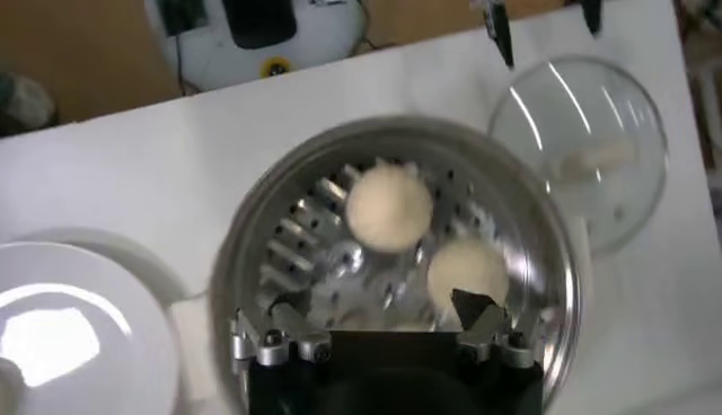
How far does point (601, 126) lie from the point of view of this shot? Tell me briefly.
Roughly 53.5 cm from the viewpoint.
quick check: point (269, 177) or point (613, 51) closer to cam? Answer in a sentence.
The nearer one is point (269, 177).
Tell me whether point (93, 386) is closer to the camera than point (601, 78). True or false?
true
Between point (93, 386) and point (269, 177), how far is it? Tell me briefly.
About 40.9 cm.
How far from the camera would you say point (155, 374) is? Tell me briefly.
About 45.7 cm.
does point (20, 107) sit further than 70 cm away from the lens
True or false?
true
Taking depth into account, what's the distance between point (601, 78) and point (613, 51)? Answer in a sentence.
It's about 4.3 cm.
